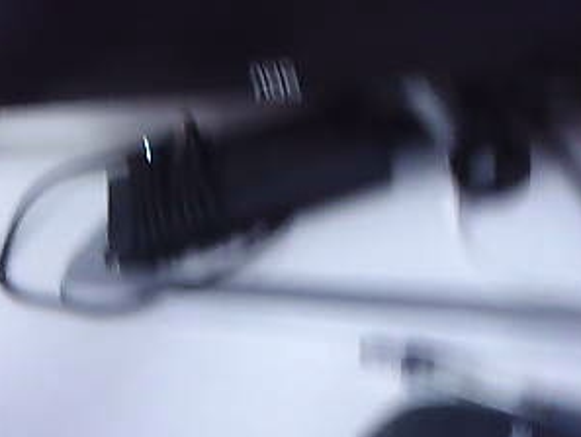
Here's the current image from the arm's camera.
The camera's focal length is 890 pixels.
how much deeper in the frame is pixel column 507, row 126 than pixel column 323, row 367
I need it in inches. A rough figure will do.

around 3 inches

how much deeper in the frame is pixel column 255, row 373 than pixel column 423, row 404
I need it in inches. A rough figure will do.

around 3 inches

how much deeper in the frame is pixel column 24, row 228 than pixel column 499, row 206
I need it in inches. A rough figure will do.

around 5 inches

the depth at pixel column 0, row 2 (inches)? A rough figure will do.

around 16 inches

